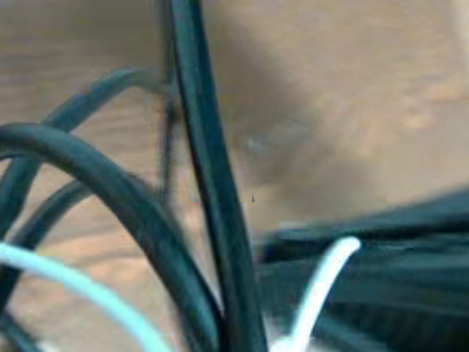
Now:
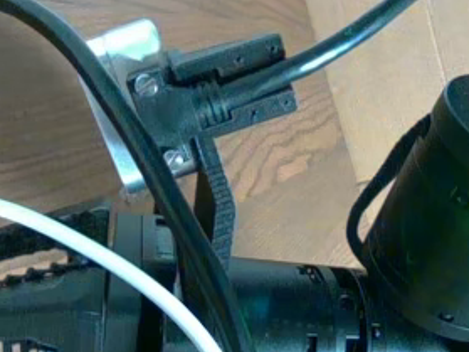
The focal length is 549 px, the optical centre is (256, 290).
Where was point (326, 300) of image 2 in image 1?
moved
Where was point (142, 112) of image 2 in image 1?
moved
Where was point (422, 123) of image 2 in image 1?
moved
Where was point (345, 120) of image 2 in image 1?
out of view
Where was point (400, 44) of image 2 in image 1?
out of view
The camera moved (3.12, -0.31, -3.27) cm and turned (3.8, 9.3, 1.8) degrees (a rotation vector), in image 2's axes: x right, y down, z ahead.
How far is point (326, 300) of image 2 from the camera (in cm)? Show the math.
In image 1: it moved, so can't triangulate
Estimated depth ≈ 17.5 cm
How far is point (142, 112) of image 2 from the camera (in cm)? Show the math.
In image 1: it moved, so can't triangulate
Estimated depth ≈ 13.5 cm
